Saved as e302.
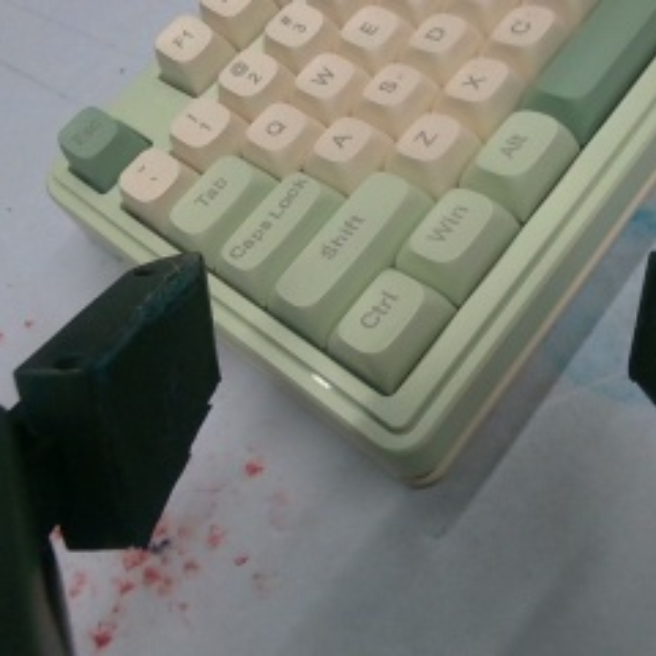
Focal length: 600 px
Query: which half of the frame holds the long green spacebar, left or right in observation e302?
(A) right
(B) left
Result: (A)
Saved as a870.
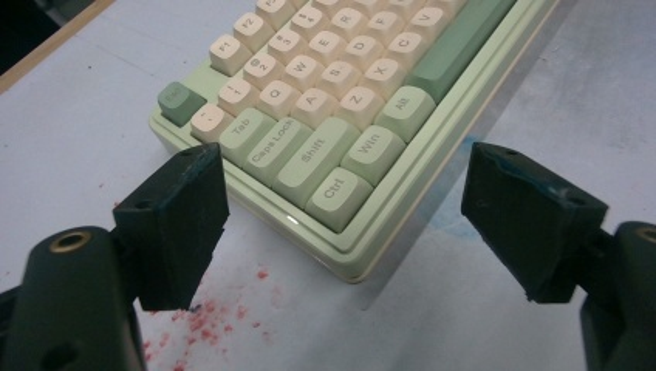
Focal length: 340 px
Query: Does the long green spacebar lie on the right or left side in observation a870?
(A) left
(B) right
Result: (B)
